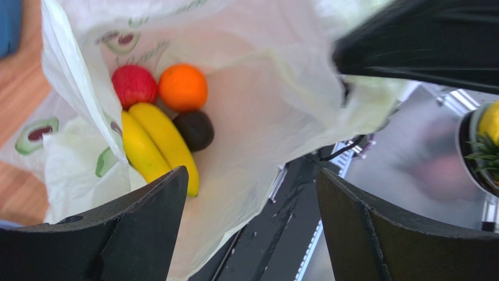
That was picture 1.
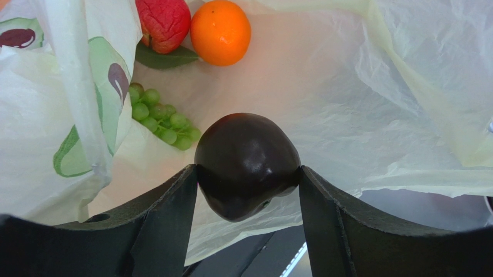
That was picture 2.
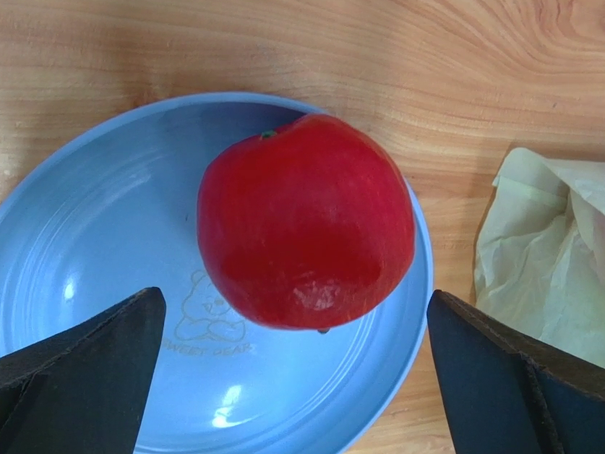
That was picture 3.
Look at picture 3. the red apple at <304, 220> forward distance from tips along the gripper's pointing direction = 0.5 inches
